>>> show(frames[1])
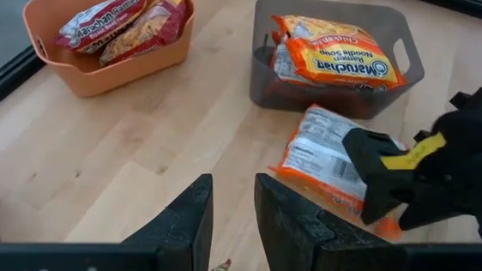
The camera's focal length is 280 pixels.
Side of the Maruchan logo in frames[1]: right.
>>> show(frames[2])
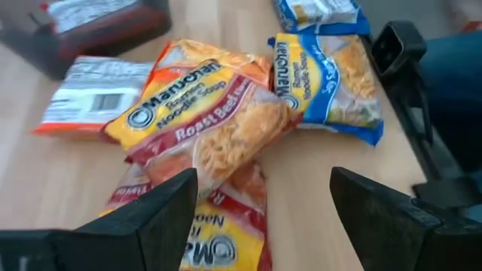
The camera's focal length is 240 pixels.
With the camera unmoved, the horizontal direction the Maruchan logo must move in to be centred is right.
